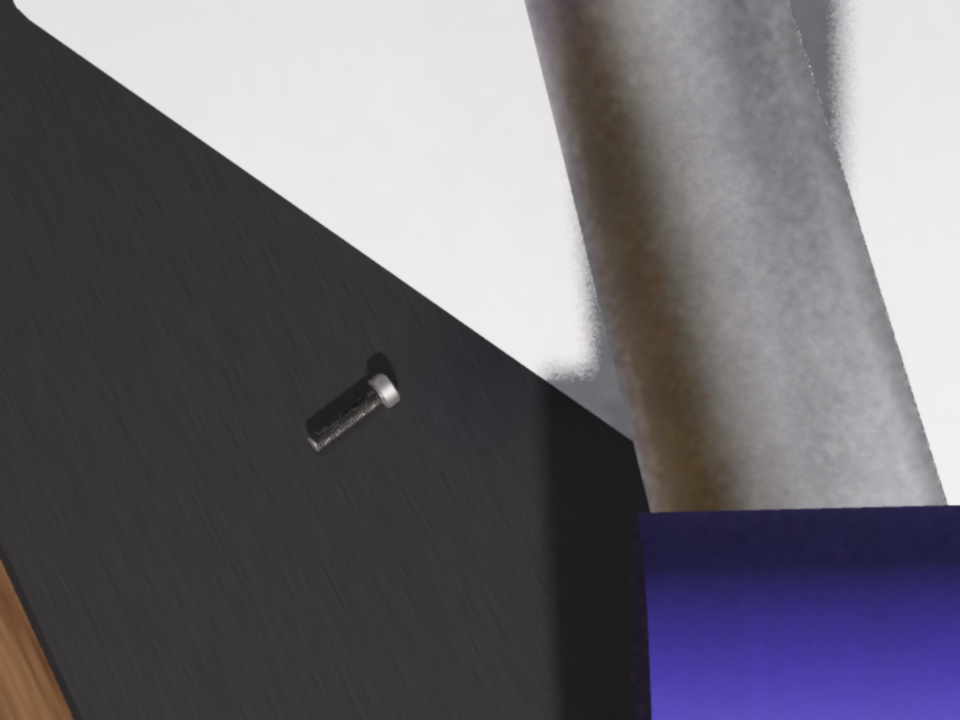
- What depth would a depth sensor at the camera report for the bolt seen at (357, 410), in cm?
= 112.0
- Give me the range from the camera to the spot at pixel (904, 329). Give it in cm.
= 113.4
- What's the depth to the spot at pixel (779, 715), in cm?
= 74.5
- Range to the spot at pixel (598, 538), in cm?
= 111.6
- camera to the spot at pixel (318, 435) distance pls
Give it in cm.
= 111.7
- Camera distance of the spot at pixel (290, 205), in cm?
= 114.4
